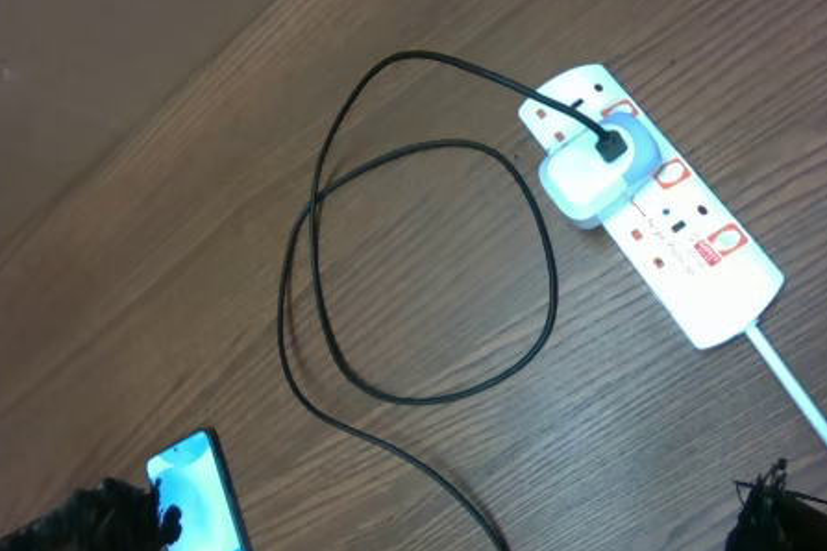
1. How far away along the pointing direction is the white adapter at <642, 195> from the gripper fingertips?
Along the tool axis, the white adapter at <642, 195> sits beyond the tool tip by 11.7 inches.
2. Is the white adapter at <642, 195> located on the left relative to the gripper in this image?
no
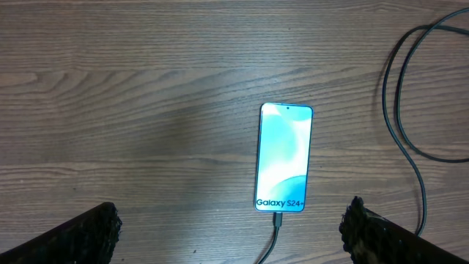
3. How far away along the pointing direction is the phone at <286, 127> from the gripper fingertips?
Along the tool axis, the phone sits beyond the tool tip by 9.4 inches.
4. Is the phone located on the left relative to the gripper in this image?
no
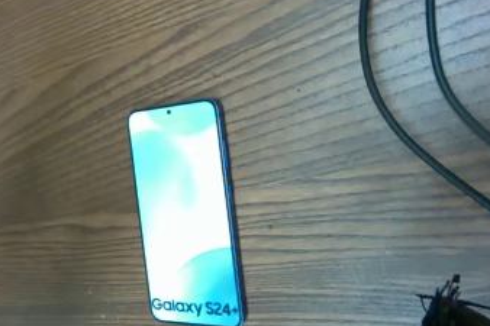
5. How far away along the pointing direction is the phone from the gripper fingertips?
Along the tool axis, the phone sits beyond the tool tip by 8.4 inches.
